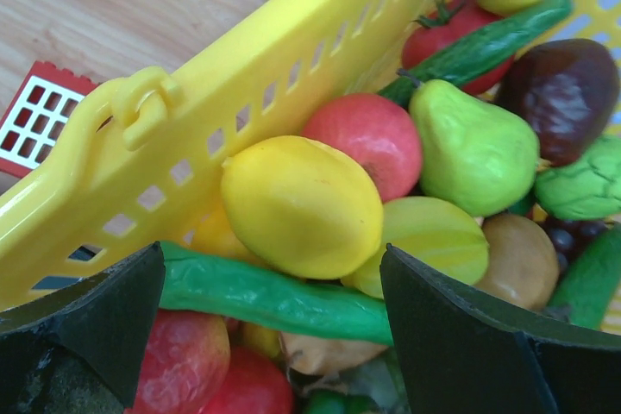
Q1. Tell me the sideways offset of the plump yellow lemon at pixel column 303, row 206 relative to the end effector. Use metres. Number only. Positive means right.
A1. 0.013

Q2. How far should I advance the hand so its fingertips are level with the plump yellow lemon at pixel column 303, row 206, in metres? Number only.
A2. 0.025

